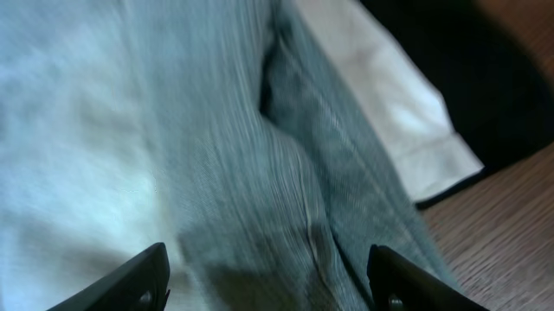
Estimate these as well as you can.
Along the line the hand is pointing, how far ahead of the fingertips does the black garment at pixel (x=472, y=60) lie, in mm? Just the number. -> 91
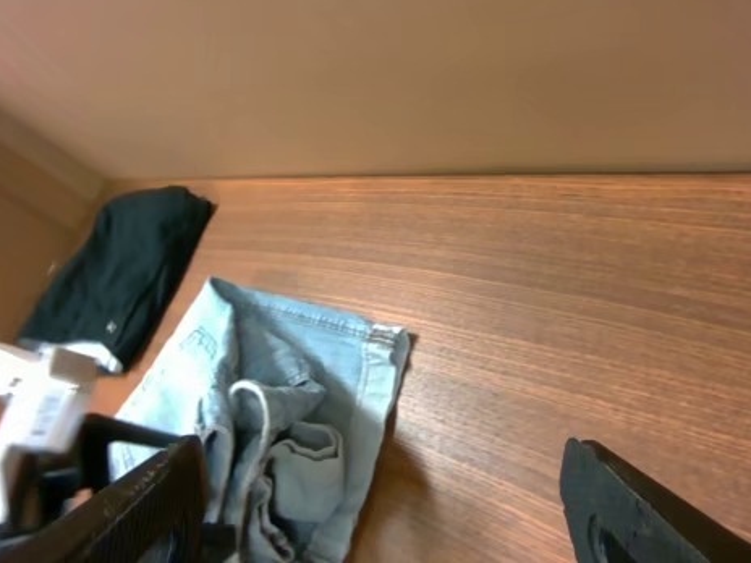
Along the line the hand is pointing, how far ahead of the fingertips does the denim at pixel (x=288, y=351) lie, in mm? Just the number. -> 324
